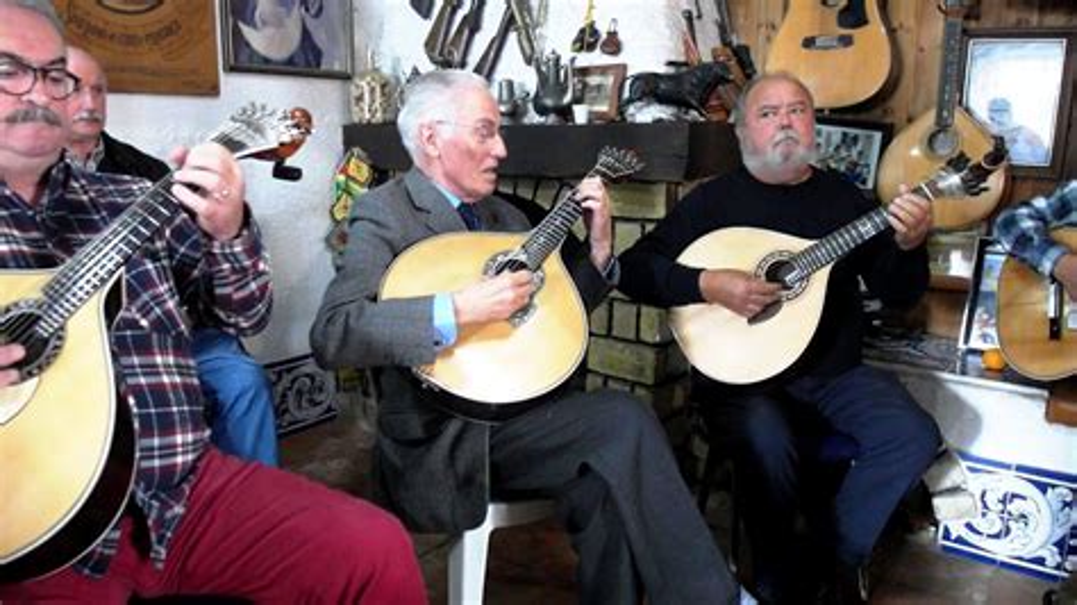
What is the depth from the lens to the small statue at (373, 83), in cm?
285.2
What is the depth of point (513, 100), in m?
2.533
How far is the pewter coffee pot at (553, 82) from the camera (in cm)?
238.3
